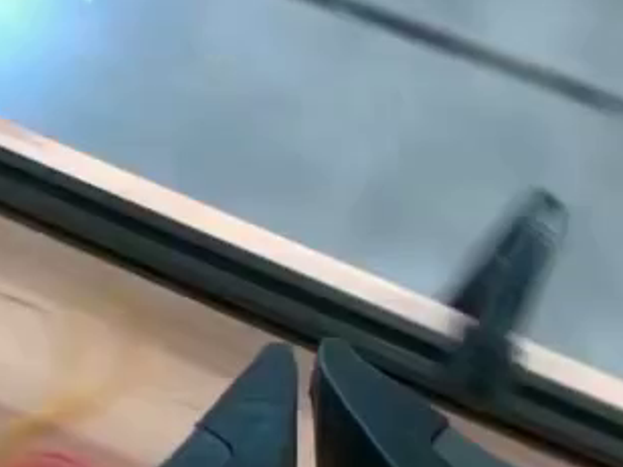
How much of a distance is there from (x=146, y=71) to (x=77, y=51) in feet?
0.54

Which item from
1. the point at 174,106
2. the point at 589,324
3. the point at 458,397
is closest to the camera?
the point at 458,397

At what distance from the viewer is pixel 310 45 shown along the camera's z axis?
5.264 ft

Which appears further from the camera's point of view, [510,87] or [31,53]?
[510,87]

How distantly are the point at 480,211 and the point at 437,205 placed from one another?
0.299 feet

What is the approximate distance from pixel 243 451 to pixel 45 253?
21.9cm

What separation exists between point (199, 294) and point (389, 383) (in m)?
0.18

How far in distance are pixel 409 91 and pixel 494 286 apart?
54.42 inches

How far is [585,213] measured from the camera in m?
1.48

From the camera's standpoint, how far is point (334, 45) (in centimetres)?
161.9

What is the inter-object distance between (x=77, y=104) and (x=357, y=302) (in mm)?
1274

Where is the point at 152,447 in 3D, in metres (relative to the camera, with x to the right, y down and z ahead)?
(-0.056, 0.076, 0.226)

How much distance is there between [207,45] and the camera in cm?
154.4

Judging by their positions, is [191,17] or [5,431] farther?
[191,17]

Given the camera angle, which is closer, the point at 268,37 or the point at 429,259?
the point at 429,259

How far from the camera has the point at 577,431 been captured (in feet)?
0.79

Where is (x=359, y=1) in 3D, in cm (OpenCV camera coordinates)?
(11.7, -59.8, 172.8)

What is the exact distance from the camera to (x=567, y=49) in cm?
176.6

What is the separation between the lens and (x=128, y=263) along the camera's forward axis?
0.860 feet

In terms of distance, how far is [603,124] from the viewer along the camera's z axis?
163.9 centimetres

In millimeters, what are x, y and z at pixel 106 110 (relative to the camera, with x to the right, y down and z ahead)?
(-443, -265, 1384)

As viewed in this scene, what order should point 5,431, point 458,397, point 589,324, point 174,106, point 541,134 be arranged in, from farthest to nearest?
point 541,134 → point 174,106 → point 589,324 → point 458,397 → point 5,431

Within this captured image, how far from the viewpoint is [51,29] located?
148.5 cm
